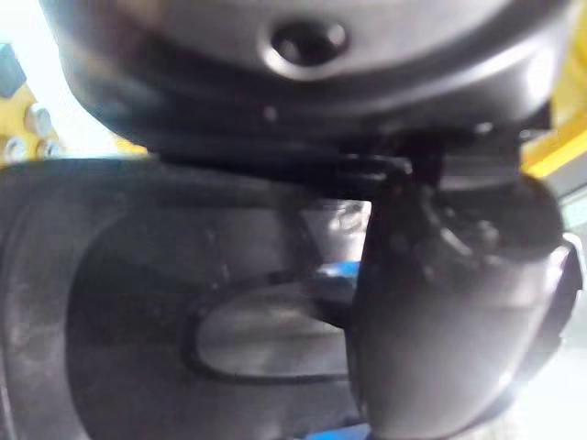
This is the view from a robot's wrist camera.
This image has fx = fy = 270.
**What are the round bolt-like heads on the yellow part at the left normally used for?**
Bolts are normally used to fasten parts together.

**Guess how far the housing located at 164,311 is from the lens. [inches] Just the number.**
2.7

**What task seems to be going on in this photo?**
Unclear; only close-up machine parts are visible

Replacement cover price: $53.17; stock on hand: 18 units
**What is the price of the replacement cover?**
$53.17

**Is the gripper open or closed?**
It can't be told from this view

